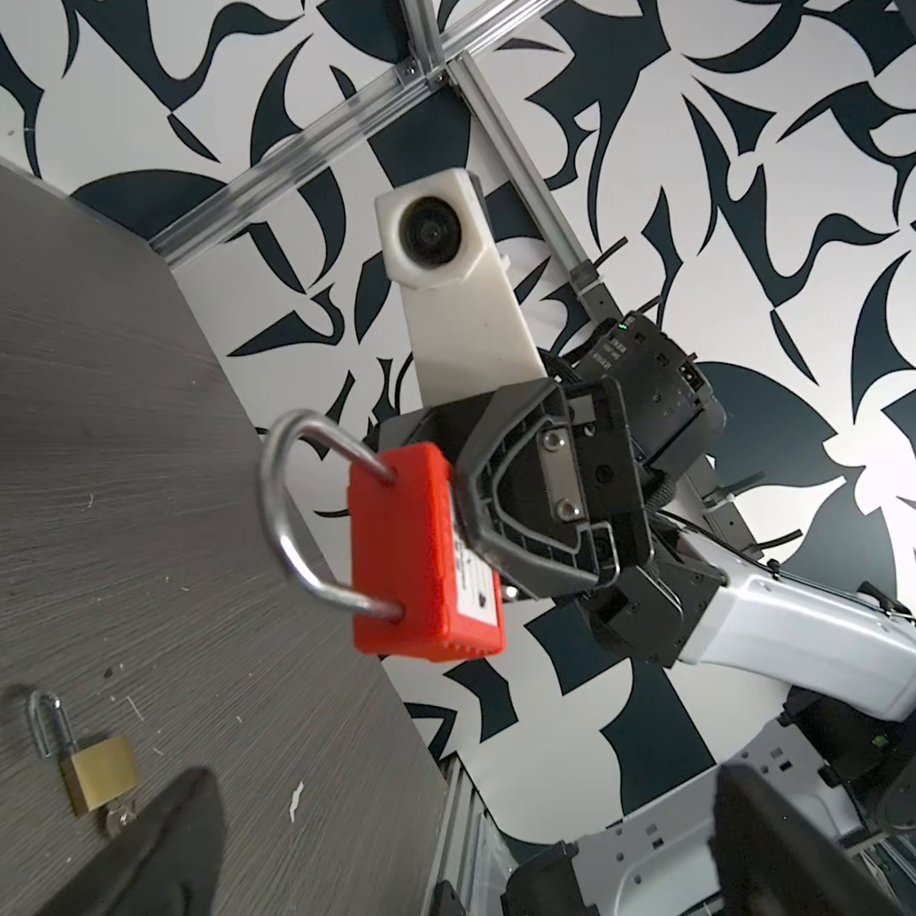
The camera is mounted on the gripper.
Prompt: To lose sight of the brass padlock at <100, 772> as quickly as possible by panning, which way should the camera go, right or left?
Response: Right

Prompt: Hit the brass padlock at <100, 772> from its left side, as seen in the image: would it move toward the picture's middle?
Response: Yes

